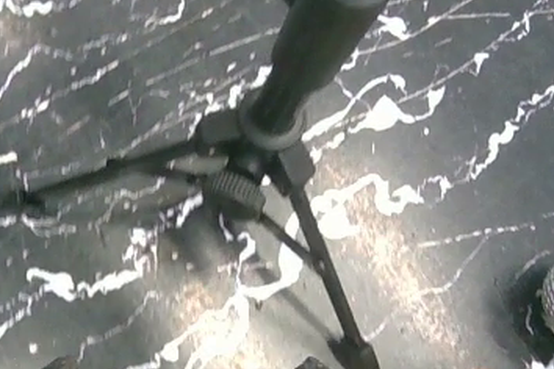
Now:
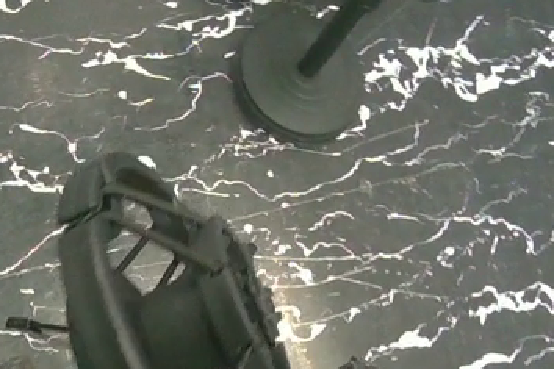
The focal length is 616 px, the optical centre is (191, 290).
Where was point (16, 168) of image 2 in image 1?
out of view
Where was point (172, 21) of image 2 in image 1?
out of view
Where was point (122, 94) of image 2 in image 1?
out of view
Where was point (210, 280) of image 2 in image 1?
moved
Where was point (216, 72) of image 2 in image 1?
out of view
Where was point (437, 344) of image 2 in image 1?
out of view
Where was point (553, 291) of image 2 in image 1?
out of view
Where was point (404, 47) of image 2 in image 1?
out of view
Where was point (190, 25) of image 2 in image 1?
out of view
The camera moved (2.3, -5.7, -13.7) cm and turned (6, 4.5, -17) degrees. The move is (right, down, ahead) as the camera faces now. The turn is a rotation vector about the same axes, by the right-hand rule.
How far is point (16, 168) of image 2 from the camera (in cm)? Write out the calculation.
In image 1: out of view, so can't triangulate
Depth ≈ 42.9 cm
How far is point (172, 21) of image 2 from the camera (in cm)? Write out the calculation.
In image 1: out of view, so can't triangulate
Depth ≈ 48.1 cm
